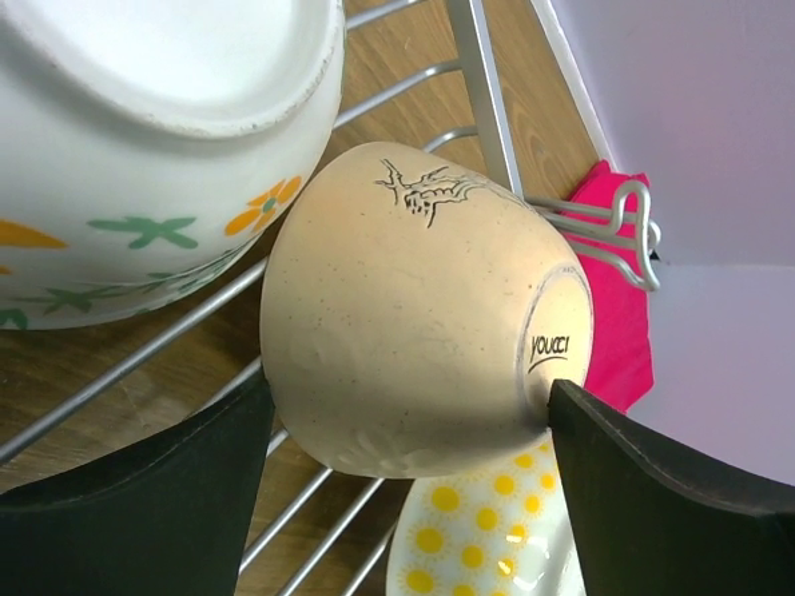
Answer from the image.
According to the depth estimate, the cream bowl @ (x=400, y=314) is 13 centimeters from the camera.
